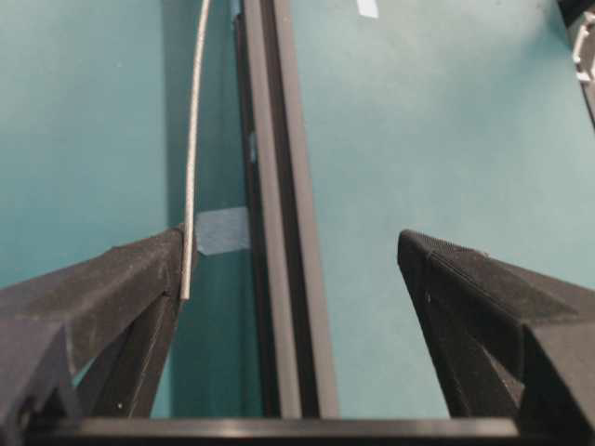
> Find which of the surface at <455, 219> and the surface at <432, 32> lies farther from the camera.
the surface at <432, 32>
> Find the distance between the surface at <561, 204> and the camera.
around 11.7 in
> From this vantage point, how far off is the surface at <289, 269>?
around 7.8 in
> In this picture, how far from the camera is the surface at <379, 325>?
around 9.5 in
> the depth at the surface at <585, 126>?
around 12.8 in
> What's the z-distance of the surface at <535, 174> from the camera?
around 11.8 in
